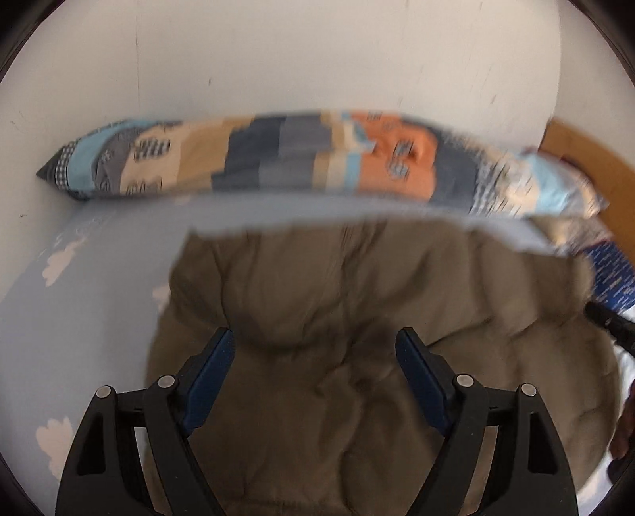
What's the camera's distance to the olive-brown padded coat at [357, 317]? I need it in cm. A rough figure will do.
approx. 14 cm
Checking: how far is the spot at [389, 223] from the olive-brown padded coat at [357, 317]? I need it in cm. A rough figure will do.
approx. 7 cm
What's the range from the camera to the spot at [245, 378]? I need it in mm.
approx. 137 mm
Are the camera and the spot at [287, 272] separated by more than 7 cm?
yes
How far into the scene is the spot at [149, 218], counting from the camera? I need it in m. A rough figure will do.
approx. 0.41 m
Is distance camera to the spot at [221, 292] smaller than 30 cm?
yes
